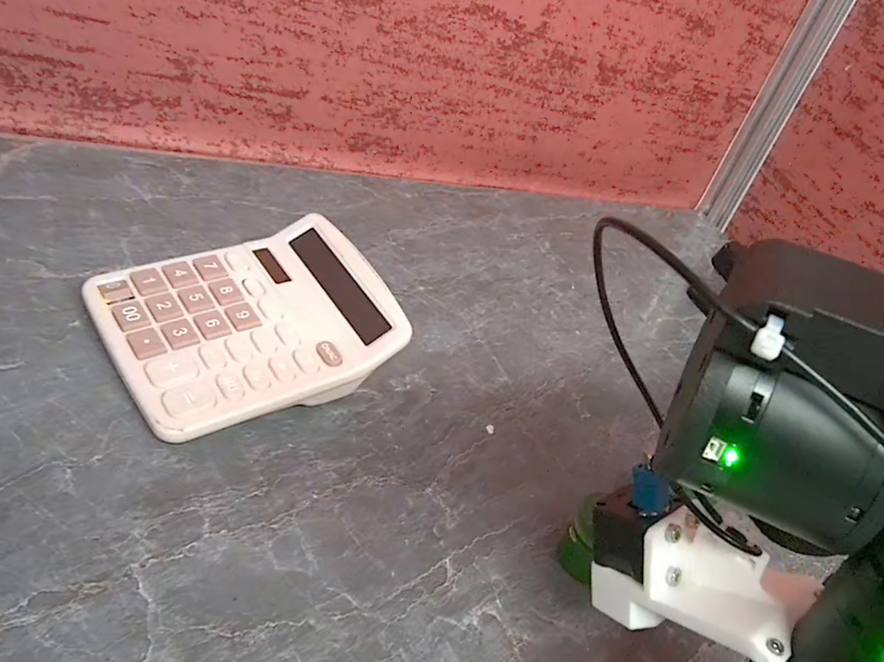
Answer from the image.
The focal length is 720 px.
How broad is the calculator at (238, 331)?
Something like 14.7 centimeters.
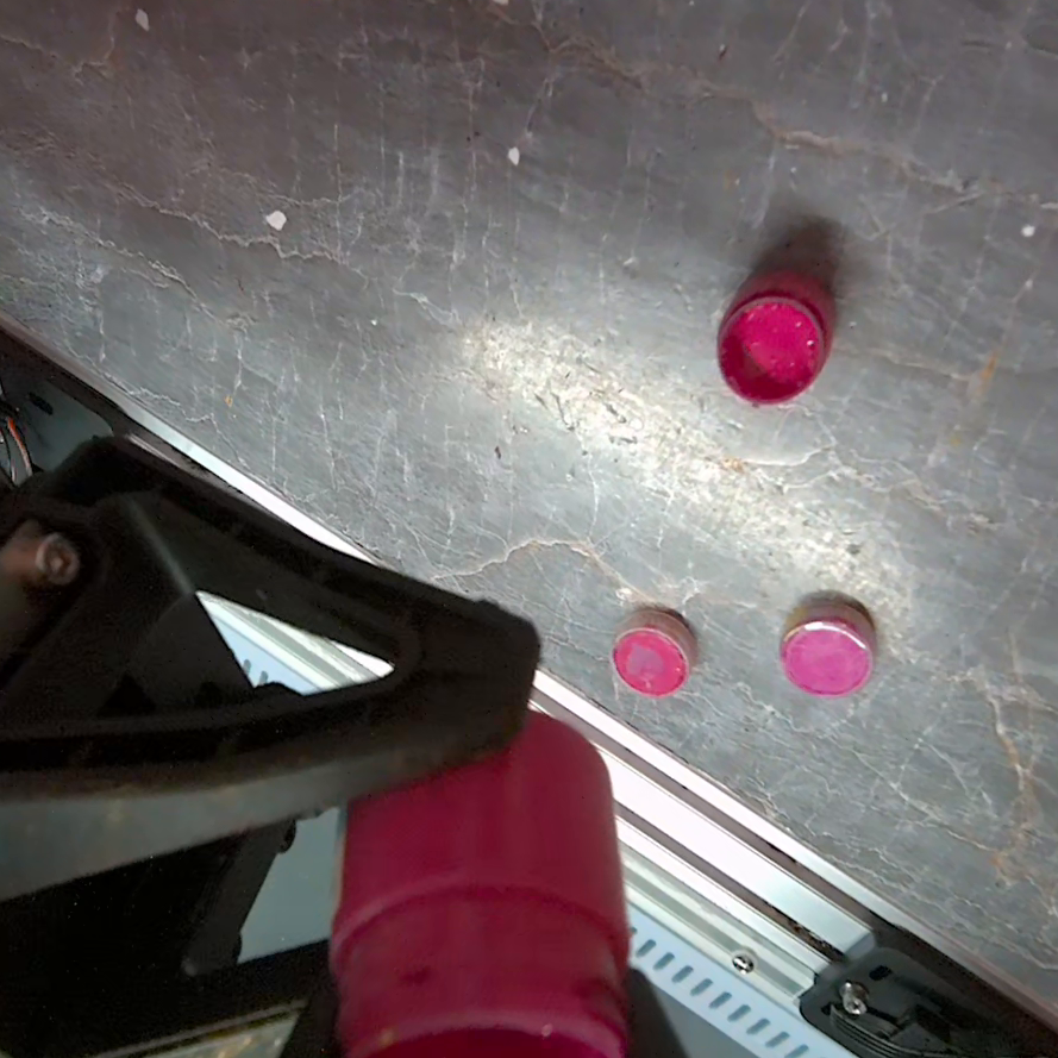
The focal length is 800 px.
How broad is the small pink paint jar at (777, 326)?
Something like 3.1 centimeters.
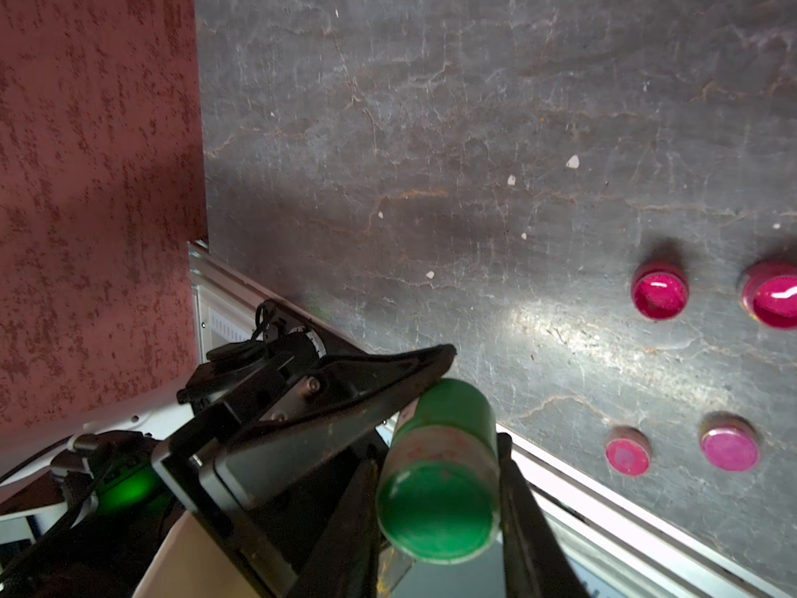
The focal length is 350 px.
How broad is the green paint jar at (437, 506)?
Something like 3.0 centimeters.
